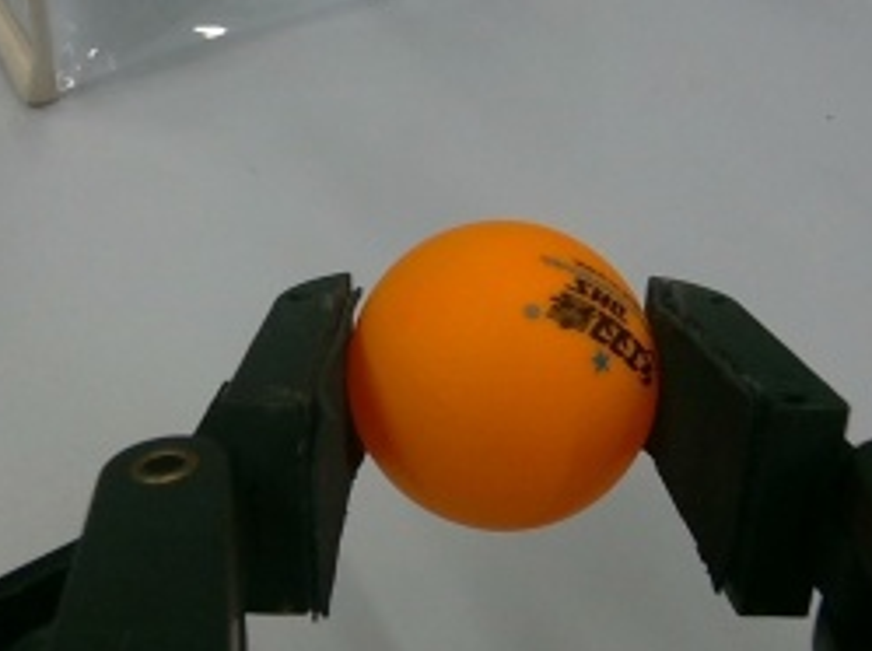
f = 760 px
the orange ball @ column 502, row 372 grip opening:
1.4 inches
sensor-to-orange ball @ column 502, row 372 distance:
3.2 inches
